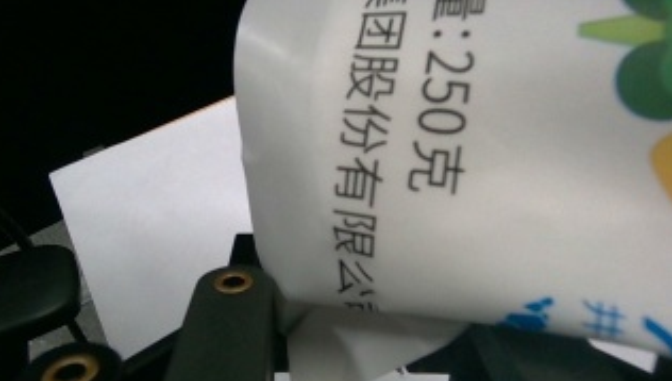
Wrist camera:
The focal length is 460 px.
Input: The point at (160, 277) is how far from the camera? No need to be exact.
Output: ~27 cm
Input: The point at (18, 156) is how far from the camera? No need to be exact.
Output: ~77 cm
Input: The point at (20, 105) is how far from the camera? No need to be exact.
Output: ~72 cm
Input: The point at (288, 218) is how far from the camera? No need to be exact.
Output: ~7 cm
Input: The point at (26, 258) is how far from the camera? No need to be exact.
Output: ~35 cm
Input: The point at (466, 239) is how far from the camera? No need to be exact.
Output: ~6 cm
